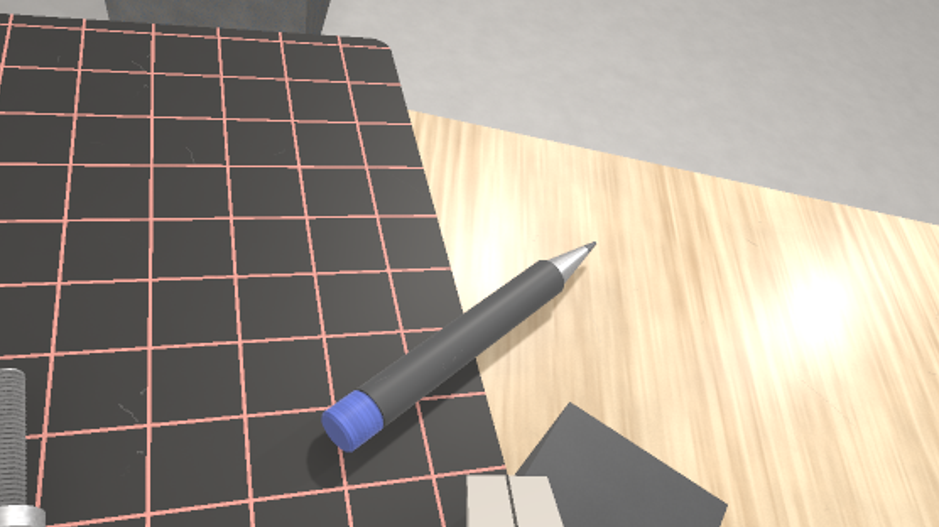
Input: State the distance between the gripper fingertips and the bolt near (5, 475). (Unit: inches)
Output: About 5.9 inches.
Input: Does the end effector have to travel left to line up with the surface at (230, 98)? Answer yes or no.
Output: Yes.
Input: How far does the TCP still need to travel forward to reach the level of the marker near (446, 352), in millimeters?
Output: About 120 millimeters.
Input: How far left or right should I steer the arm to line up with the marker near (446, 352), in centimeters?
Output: 1.3 centimeters to the left.
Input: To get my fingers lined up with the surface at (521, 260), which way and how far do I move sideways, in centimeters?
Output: 1.9 centimeters to the right.
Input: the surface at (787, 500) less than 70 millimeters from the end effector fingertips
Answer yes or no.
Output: No.
